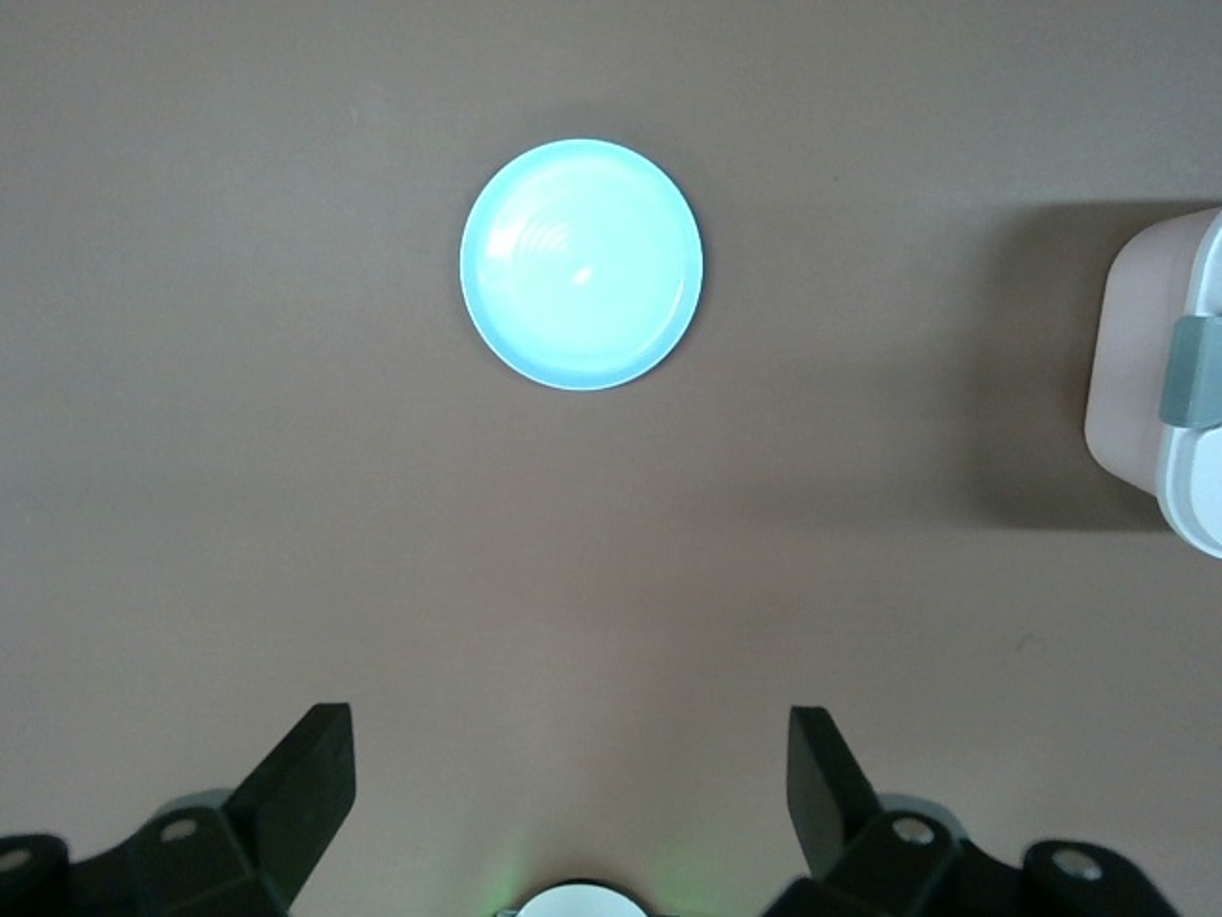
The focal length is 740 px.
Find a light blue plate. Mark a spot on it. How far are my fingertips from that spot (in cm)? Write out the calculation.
Where the fingertips would meet: pixel (570, 746), depth ≈ 16.4 cm
Light blue plate: pixel (579, 258), depth ≈ 57.0 cm
Ahead = object depth − fingertip depth = 57.0 − 16.4 = 40.6 cm
Right of the fingertips ≈ -1.9 cm
Down from the fingertips ≈ -22.2 cm
Distance = √(ahead² + right² + down²) = √(40.6² + (-1.9)² + (-22.2)²) = 46.3 cm
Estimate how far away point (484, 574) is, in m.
0.643
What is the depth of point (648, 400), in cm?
60.1
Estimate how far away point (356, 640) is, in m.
0.664
